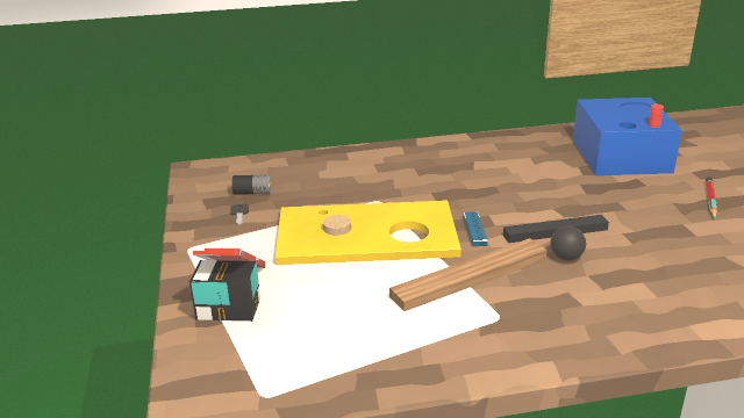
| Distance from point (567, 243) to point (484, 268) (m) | 0.100 |
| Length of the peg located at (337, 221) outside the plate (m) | 0.010 |
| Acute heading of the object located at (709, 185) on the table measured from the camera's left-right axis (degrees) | 72 |
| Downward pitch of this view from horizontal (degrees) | 29 |
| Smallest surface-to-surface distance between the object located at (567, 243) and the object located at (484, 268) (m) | 0.005 |
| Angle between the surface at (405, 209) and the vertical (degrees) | 90 |
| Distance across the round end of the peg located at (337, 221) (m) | 0.034 |
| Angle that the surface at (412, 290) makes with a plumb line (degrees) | 90 |
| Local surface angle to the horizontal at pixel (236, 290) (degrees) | 90 |
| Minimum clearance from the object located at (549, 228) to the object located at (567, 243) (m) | 0.027 |
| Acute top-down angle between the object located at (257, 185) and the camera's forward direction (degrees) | 90 |
